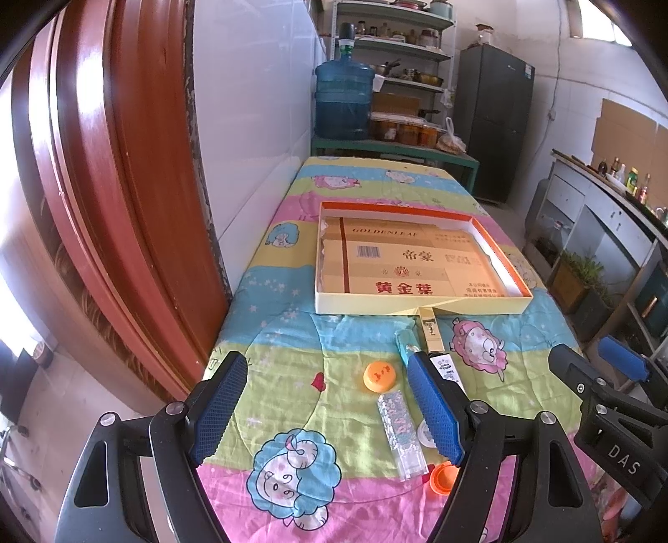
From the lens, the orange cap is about 224 mm away.
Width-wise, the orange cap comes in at 31 mm.
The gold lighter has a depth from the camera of 255 mm.
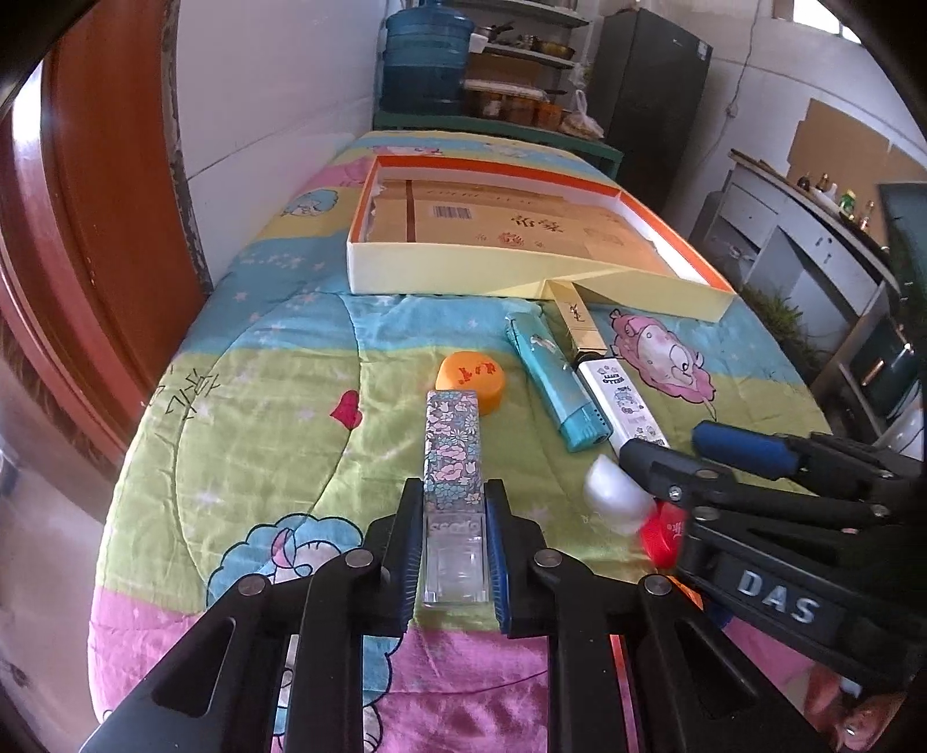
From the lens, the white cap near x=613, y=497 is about 124 mm away.
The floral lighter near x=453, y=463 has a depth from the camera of 117 mm.
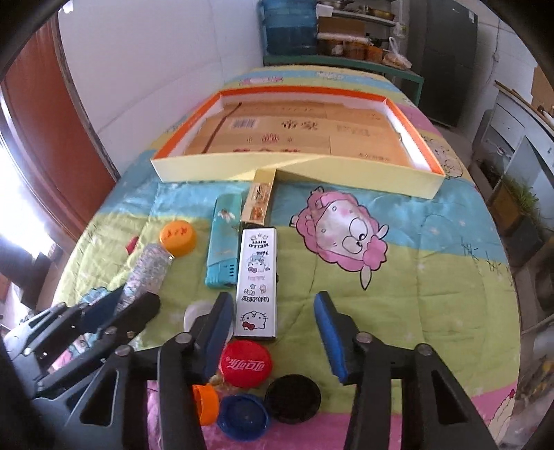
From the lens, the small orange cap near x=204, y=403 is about 83 mm away.
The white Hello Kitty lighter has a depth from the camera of 132 mm.
